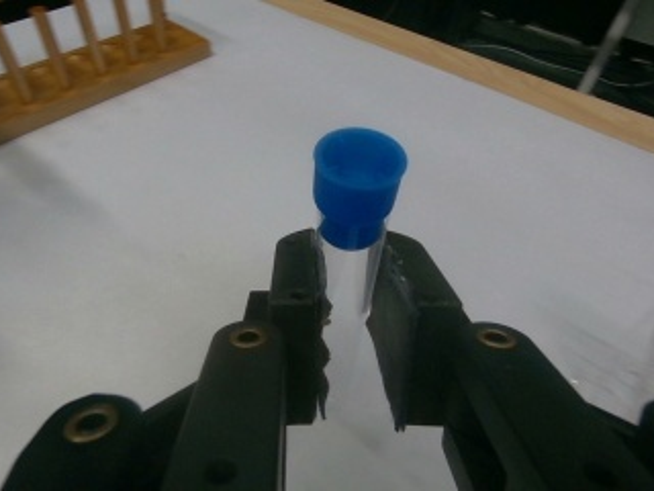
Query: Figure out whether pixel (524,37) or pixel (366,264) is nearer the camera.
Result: Pixel (366,264).
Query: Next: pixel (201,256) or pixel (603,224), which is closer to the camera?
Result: Pixel (201,256).
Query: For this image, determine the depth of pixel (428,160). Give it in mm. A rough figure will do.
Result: 325 millimetres.
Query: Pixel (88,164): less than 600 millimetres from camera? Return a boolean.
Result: True
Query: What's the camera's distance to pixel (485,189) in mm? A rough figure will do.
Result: 308 millimetres.
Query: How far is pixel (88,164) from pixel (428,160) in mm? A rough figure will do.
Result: 239 millimetres.
